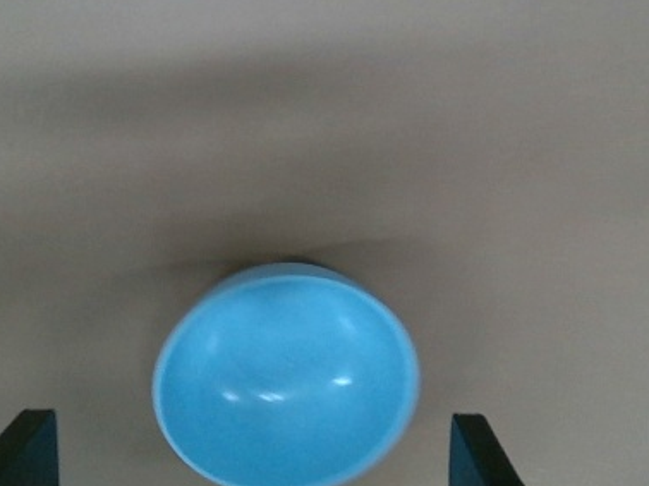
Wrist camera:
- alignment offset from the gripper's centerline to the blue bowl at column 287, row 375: right: 0.3 cm / down: 7.4 cm
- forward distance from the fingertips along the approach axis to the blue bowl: 21.9 cm
